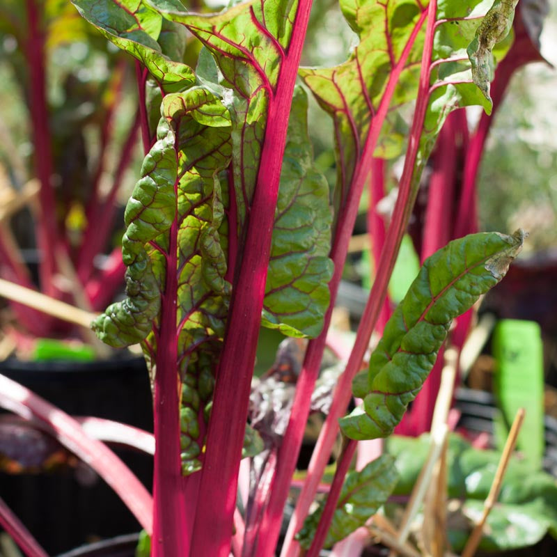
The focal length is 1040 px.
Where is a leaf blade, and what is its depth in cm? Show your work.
Location: (426, 326)
Opposite edges: (351, 437), (491, 232)
Apparent size = √((491 − 351)² + (437 − 232)²) = 248 px
Real size ≈ 10.6 cm
Depth = focal length × real size ÷ apparent size = 1040 × 10.6 ÷ 248 = 44.5 cm
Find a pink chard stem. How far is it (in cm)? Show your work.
Location: (168, 423)
Opposite edges: (168, 554), (176, 184)
Apparent size = √((176 − 168)² + (554 − 184)²) = 370 px
Real size ≈ 17.3 cm
Depth = focal length × real size ÷ apparent size = 1040 × 17.3 ÷ 370 = 48.6 cm
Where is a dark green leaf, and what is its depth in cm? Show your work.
Location: (194, 255)
Opposite edges: (183, 466), (189, 90)
Apparent size = √((189 − 183)² + (466 − 90)²) = 376 px
Real size ≈ 16.4 cm
Depth = focal length × real size ÷ apparent size = 1040 × 16.4 ÷ 376 = 45.4 cm
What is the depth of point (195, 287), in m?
0.479
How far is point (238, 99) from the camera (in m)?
0.441
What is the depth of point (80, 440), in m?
0.562
